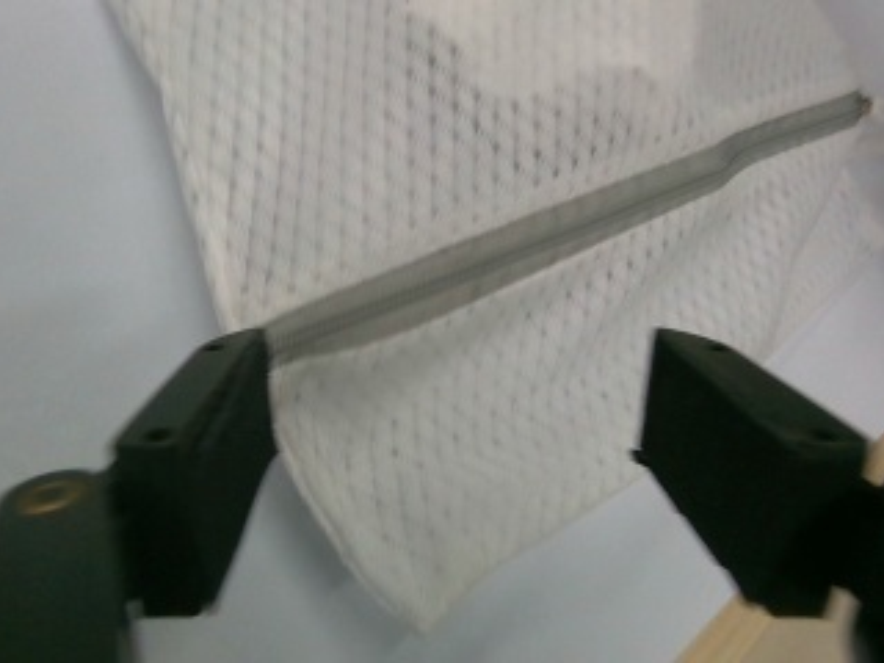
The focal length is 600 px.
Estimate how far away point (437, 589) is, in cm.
14.8
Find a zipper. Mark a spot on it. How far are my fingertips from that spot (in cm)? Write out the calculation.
Where the fingertips would meet: at (452, 366), depth ≈ 11.2 cm
Zipper: at (559, 236), depth ≈ 17.9 cm
Forward = object depth - fingertip depth = 17.9 - 11.2 = 6.7 cm
Right of the fingertips ≈ 3.8 cm
Down from the fingertips ≈ -3.5 cm
Total distance = √(forward² + right² + down²) = √(6.7² + 3.8² + (-3.5)²) = 8.5 cm
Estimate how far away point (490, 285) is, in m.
0.167
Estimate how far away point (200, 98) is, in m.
0.150
